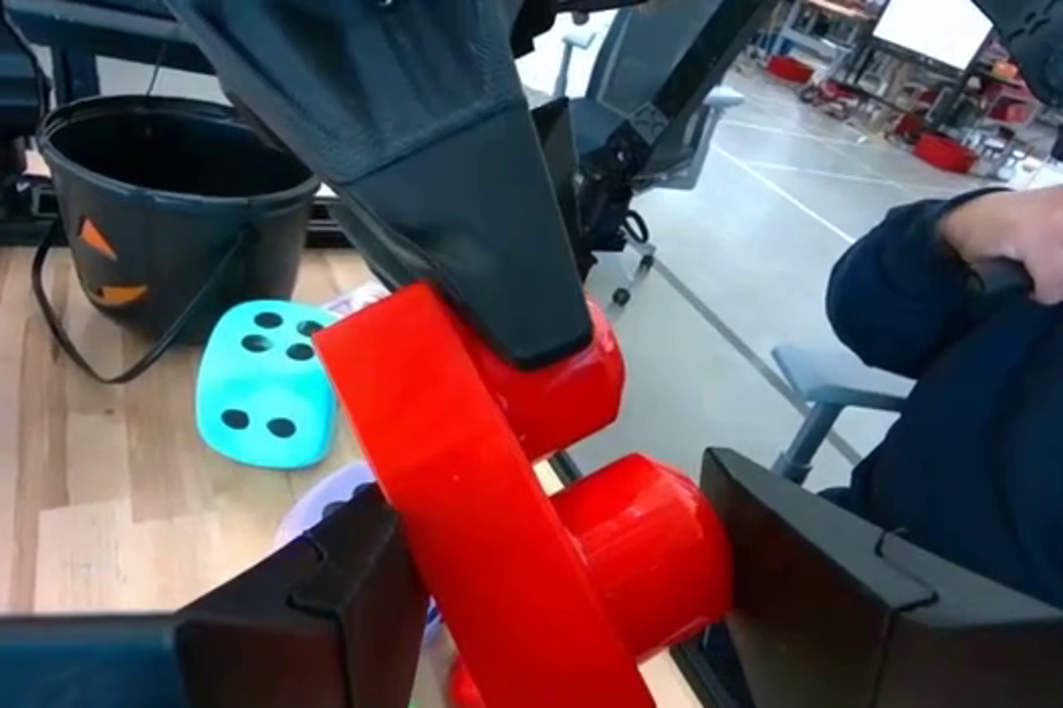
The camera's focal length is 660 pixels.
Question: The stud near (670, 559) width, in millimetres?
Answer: 19 mm

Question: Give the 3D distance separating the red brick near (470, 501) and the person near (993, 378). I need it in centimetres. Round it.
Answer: 61 cm

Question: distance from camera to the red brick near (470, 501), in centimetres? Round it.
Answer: 8 cm

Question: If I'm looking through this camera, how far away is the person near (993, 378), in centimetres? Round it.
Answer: 54 cm

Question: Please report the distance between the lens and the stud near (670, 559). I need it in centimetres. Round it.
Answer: 8 cm

